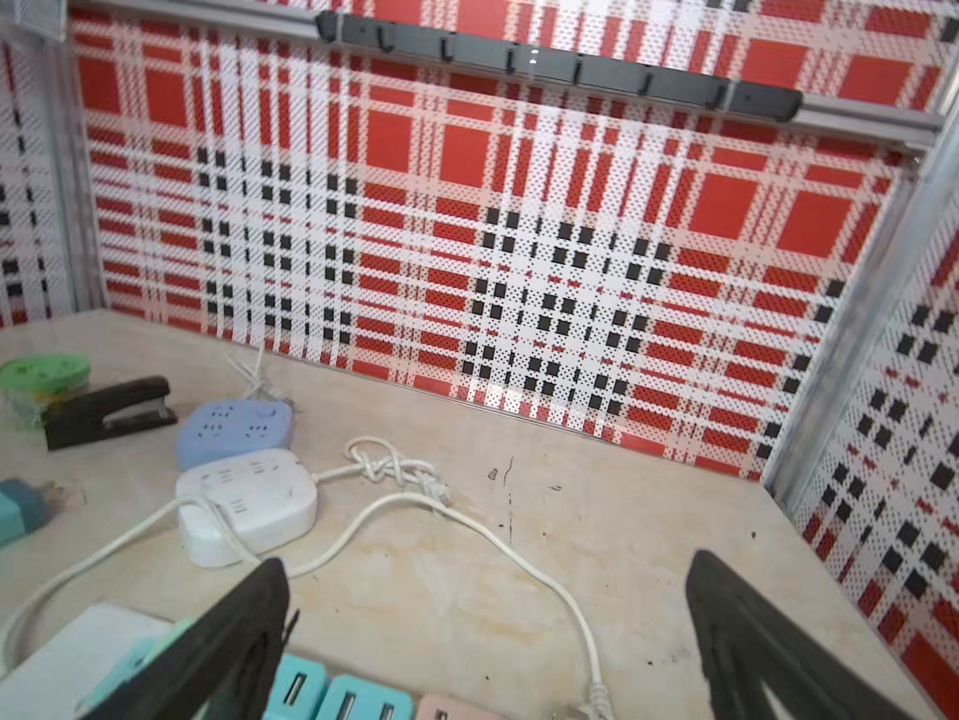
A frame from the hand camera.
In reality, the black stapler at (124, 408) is 4.8 cm wide.
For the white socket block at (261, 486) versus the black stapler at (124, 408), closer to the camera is the white socket block.
